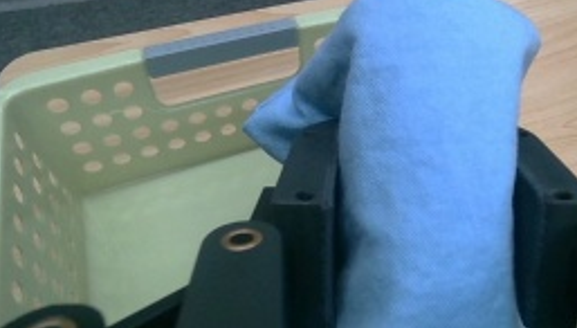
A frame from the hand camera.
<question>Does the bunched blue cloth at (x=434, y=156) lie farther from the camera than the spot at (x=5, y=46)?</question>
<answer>No.</answer>
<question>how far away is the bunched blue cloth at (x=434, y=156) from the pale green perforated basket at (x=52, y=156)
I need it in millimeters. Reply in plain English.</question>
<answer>In the real scene, the pale green perforated basket at (x=52, y=156) and the bunched blue cloth at (x=434, y=156) are separated by 236 mm, point to point.</answer>
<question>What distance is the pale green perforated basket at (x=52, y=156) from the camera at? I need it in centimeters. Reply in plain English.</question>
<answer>The camera sees the pale green perforated basket at (x=52, y=156) at a depth of 26.7 cm.</answer>
